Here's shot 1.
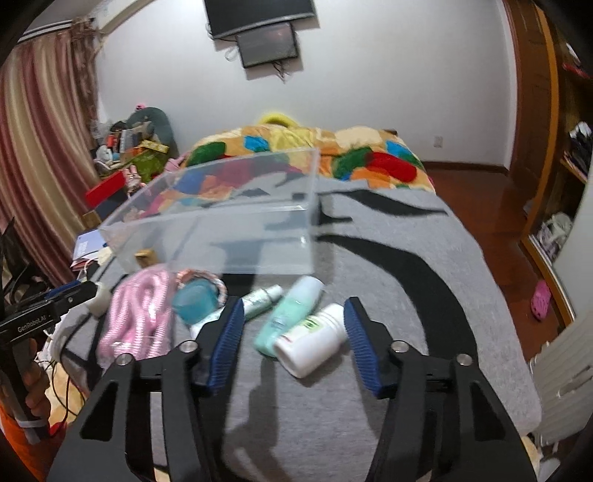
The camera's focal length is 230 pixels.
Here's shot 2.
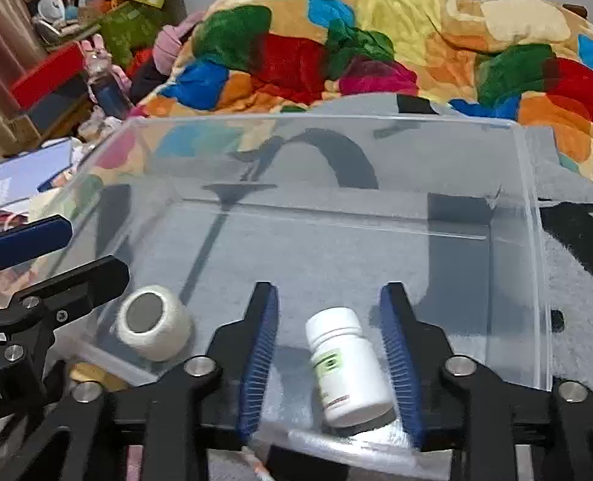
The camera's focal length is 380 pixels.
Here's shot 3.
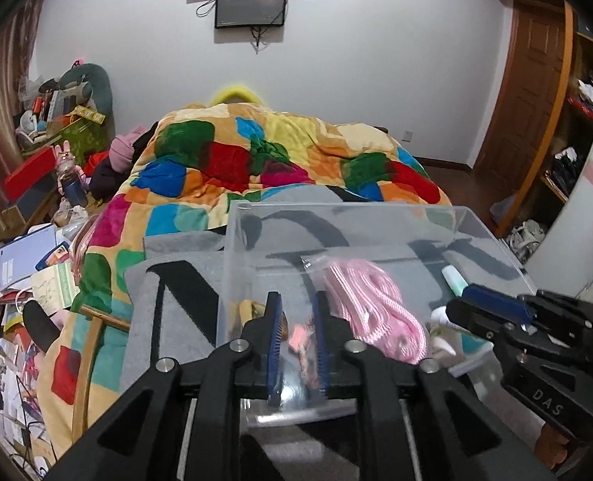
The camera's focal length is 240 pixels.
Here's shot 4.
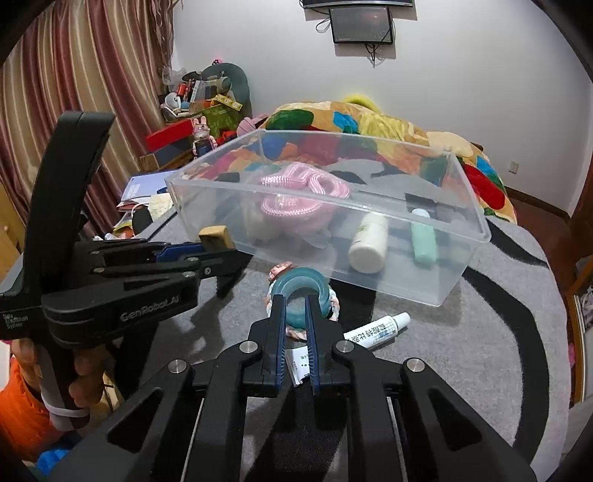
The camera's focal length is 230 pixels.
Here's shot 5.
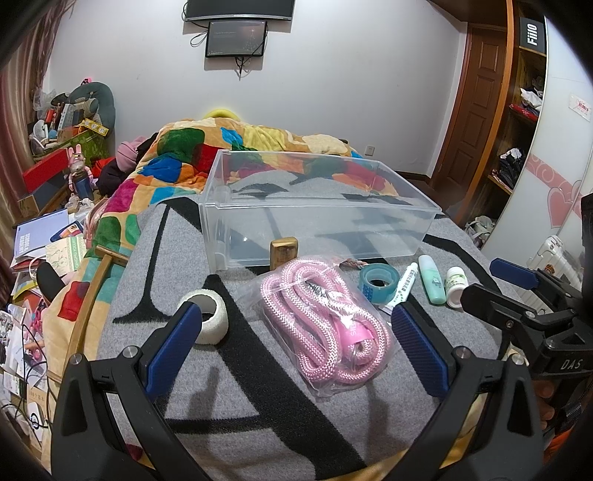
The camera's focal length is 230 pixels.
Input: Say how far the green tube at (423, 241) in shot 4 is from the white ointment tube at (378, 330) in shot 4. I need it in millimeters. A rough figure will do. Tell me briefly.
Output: Close to 58 millimeters.
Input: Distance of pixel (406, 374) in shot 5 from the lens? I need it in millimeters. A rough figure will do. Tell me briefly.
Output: Roughly 140 millimeters from the viewpoint.
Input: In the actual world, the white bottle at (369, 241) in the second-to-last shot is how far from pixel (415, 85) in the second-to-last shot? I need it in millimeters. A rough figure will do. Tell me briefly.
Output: Estimated: 1629 millimeters.
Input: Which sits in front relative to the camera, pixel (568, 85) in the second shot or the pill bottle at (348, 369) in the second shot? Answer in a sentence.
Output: That would be the pill bottle at (348, 369) in the second shot.
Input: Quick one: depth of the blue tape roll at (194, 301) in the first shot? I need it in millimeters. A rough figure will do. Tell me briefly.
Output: About 166 millimeters.
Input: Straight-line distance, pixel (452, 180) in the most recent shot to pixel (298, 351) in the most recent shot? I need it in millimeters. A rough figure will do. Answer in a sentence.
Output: My estimate is 2451 millimeters.
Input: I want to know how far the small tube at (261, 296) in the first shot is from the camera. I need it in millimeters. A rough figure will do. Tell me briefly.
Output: Approximately 174 millimeters.
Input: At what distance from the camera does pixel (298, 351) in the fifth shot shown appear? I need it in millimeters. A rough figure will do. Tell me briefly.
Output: Maybe 144 millimeters.
